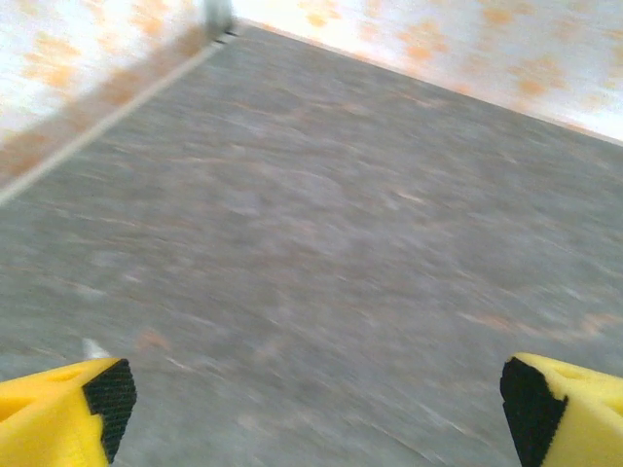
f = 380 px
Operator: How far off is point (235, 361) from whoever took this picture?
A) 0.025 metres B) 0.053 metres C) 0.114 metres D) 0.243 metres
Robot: D
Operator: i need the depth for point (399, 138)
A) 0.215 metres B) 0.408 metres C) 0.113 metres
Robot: B
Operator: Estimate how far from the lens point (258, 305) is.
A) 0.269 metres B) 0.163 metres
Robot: A
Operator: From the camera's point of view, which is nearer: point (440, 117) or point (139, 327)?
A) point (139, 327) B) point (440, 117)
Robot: A
